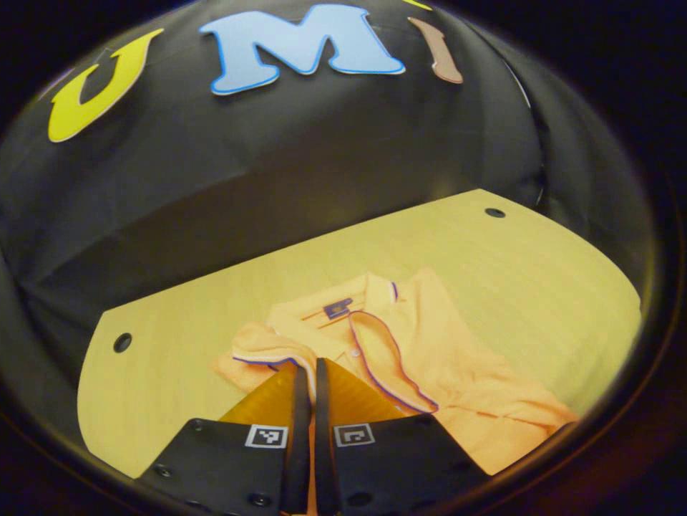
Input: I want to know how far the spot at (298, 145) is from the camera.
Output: About 39.1 centimeters.
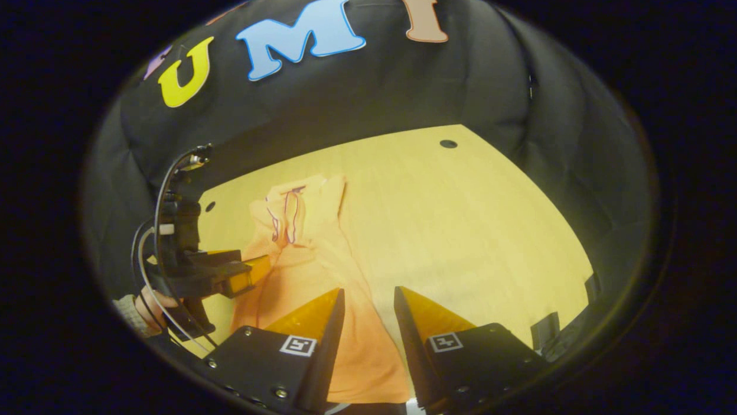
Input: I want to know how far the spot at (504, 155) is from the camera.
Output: About 55.3 centimeters.
